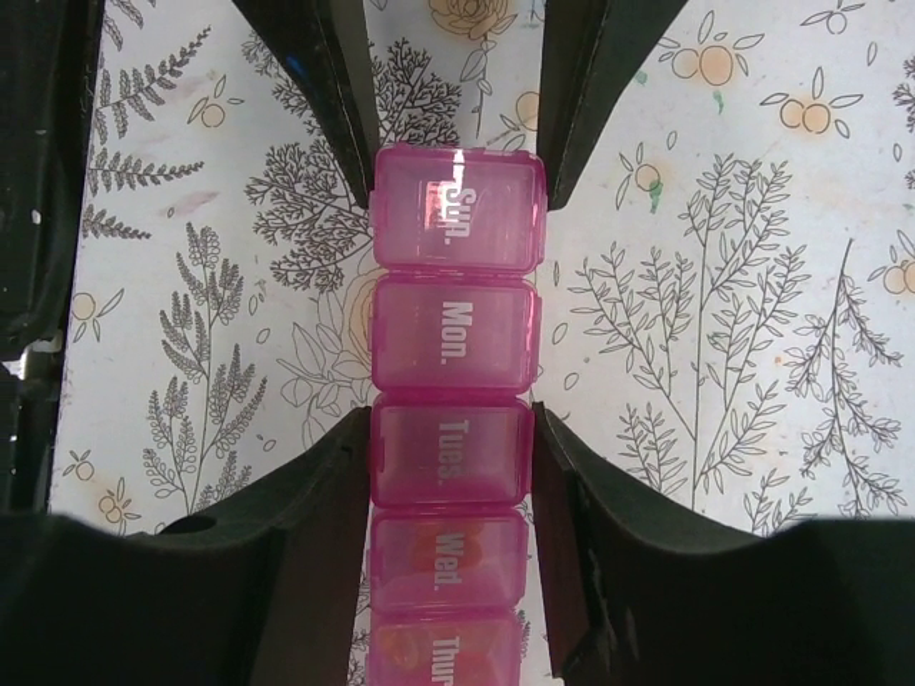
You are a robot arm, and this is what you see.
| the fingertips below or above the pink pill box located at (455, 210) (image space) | below |
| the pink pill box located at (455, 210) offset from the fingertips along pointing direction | 24 mm |
